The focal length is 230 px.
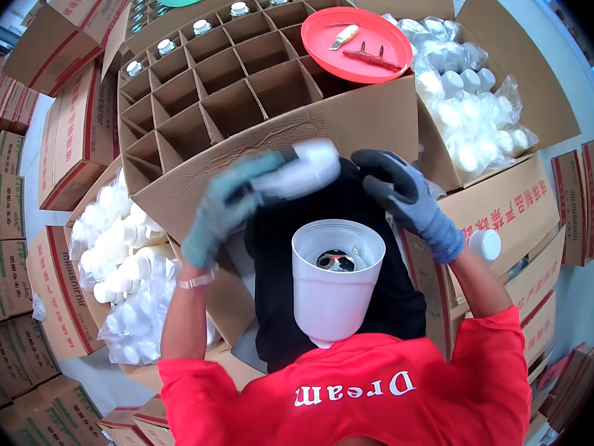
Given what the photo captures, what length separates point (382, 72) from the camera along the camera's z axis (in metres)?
0.38

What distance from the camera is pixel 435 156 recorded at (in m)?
0.54

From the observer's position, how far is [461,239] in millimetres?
238

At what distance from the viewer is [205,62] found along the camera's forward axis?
15.73 inches

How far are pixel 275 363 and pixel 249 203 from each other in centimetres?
38.3

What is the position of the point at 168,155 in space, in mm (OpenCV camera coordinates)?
(-280, -148, 426)

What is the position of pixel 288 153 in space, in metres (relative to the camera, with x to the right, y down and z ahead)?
(-0.010, -0.081, 0.260)

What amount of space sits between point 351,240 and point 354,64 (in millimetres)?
359

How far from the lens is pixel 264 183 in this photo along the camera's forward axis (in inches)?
10.10

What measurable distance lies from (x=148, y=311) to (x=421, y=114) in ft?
3.28

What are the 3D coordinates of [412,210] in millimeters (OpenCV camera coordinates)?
(137, -14, 244)

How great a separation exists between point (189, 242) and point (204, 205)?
0.06 meters

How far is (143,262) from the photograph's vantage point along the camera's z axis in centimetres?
59.5

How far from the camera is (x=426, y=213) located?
0.24m

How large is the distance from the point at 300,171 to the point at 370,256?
7.02 inches

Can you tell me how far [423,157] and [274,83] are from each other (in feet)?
1.59

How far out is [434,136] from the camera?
51.6cm

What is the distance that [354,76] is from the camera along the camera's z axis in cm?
35.8
